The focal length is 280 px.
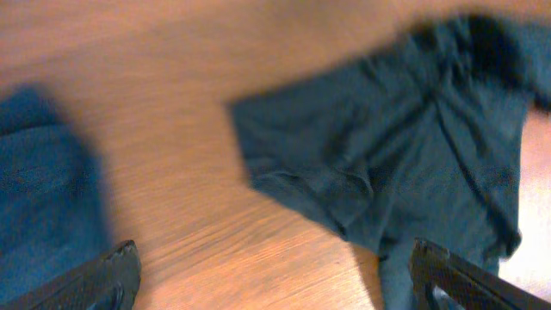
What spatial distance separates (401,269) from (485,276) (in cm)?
25.6

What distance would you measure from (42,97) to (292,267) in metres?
0.312

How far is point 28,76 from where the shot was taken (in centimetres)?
30.1

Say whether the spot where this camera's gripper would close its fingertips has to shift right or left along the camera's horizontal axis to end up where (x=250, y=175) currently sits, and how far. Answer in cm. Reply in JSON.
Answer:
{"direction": "left", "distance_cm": 2.8}

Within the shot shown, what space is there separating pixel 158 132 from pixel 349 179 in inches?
8.48

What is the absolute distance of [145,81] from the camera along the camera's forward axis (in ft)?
1.022

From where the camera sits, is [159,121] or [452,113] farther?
[452,113]

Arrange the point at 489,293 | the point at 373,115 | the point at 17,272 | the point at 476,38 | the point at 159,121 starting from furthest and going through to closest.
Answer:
the point at 476,38 > the point at 373,115 > the point at 159,121 > the point at 17,272 > the point at 489,293

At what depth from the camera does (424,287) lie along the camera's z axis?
8.6 centimetres

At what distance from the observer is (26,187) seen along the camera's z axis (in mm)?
246

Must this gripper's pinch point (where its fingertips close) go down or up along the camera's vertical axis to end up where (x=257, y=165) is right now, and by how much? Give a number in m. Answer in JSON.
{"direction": "up", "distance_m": 0.023}

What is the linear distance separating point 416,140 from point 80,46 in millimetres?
399

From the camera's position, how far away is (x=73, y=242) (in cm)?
24.0

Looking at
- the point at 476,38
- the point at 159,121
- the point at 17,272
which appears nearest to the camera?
the point at 17,272

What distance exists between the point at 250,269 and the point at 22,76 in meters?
0.321

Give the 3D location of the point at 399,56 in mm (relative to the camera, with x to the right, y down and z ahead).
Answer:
(154, -124, 347)

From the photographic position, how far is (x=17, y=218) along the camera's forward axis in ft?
0.787

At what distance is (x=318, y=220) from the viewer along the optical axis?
30.1cm

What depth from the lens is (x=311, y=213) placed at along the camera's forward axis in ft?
0.990

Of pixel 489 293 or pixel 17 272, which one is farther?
pixel 17 272

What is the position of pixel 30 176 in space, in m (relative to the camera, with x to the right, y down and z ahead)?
(-0.220, 0.018, 0.247)

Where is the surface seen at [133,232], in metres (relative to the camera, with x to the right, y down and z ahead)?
(-0.145, 0.078, 0.283)

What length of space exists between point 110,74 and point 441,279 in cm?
35.0

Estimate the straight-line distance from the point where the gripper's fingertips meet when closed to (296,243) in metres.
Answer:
0.210

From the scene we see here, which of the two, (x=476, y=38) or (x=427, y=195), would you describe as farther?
(x=476, y=38)

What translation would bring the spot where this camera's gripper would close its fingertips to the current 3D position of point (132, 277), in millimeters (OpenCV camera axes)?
(-46, 6, -4)

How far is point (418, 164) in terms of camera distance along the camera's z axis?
1.053ft
